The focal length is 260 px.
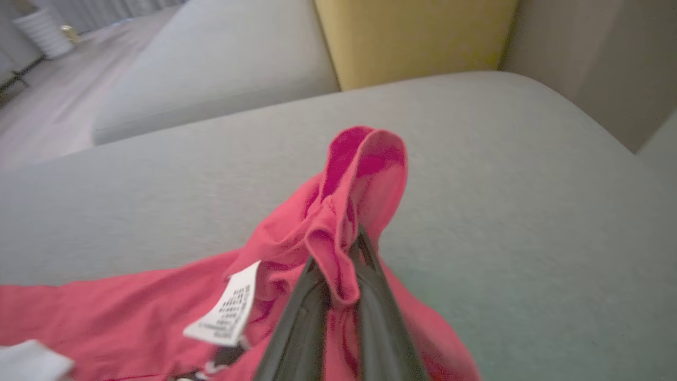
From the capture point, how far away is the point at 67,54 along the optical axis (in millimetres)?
2363

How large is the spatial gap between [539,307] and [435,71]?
44.6 cm

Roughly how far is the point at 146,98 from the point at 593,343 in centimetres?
75.7

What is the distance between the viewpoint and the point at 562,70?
1.283ft

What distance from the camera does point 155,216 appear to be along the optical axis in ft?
0.871

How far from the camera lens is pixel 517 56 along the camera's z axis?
465 millimetres

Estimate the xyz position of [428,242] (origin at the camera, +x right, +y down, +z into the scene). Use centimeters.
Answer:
(7.4, 2.5, 21.3)

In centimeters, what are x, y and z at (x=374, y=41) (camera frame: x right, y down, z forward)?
(6.1, -28.6, 43.4)

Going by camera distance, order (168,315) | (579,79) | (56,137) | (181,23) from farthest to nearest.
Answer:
(56,137) > (181,23) > (579,79) > (168,315)

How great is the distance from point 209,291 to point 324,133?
0.213m

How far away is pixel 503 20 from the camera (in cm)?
43.0

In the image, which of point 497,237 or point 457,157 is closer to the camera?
point 497,237

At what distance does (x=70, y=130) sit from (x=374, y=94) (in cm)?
177.2

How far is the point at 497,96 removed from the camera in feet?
1.116

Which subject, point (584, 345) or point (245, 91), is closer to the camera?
point (584, 345)

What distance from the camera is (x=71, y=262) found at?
0.807ft

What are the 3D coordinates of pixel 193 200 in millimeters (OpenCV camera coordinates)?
(-152, -12, 272)

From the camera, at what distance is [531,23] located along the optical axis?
0.416 metres

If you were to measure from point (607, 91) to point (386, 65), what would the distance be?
0.347 m

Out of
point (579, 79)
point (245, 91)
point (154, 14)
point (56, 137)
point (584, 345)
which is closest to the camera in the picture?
point (584, 345)

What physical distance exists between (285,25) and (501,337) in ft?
2.633

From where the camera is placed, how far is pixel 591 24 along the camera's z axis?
0.331 meters
